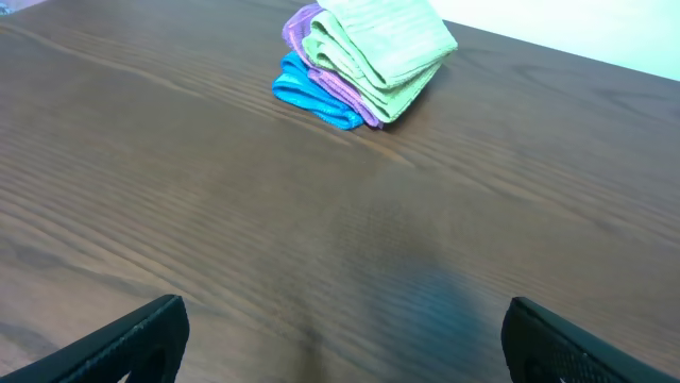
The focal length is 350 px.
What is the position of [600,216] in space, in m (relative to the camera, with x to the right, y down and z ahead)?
(0.225, 0.021, 0.297)

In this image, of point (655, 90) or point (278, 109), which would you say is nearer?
point (278, 109)

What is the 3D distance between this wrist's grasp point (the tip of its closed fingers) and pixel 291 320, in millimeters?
129

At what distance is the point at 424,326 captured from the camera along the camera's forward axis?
0.715 ft

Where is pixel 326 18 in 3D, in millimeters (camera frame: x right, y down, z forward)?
(-13, -143, 282)

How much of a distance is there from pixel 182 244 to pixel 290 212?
7.9 centimetres

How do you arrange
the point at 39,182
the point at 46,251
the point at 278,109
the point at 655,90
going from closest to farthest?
the point at 46,251, the point at 39,182, the point at 278,109, the point at 655,90

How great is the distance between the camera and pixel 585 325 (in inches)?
9.08

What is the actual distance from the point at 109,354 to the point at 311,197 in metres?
0.212

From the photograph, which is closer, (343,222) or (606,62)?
(343,222)

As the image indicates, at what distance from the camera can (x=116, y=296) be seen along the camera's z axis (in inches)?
8.28

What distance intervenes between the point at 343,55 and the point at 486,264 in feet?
0.656

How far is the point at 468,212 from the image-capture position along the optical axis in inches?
11.16

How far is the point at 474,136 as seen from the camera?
349 millimetres

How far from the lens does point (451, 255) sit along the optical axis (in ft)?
0.833

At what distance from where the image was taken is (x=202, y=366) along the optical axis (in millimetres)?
190

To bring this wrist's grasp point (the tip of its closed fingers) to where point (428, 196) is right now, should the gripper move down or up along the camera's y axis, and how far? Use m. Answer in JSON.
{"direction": "up", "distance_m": 0.031}

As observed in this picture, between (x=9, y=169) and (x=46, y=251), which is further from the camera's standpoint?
(x=9, y=169)

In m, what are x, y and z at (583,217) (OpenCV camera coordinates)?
(0.207, 0.021, 0.294)

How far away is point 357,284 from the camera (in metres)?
0.232

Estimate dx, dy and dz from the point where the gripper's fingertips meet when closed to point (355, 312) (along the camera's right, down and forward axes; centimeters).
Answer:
(0.9, 4.2, 12.4)

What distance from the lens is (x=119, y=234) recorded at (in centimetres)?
23.7

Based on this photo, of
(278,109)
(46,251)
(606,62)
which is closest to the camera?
(46,251)

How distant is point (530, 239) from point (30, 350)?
33.5 centimetres

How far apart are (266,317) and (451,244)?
0.470 feet

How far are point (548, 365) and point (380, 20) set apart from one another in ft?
0.993

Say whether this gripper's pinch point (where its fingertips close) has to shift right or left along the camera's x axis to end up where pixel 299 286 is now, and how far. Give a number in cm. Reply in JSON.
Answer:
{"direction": "left", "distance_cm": 2.7}
